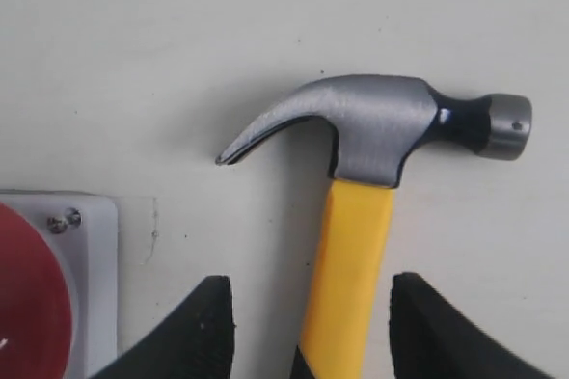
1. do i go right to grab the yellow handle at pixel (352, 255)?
yes
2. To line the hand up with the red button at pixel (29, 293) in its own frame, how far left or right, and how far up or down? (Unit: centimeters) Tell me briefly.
Shift 9.7 cm left and 2.2 cm down.
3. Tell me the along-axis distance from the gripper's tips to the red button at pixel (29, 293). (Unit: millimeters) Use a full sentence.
Moving straight along its axis, the tool tip reaches the level of the red button at pixel (29, 293) after 41 mm.
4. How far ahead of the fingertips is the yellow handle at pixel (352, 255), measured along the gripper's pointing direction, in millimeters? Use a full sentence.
The approach depth from the fingertips to the yellow handle at pixel (352, 255) is about 52 mm.
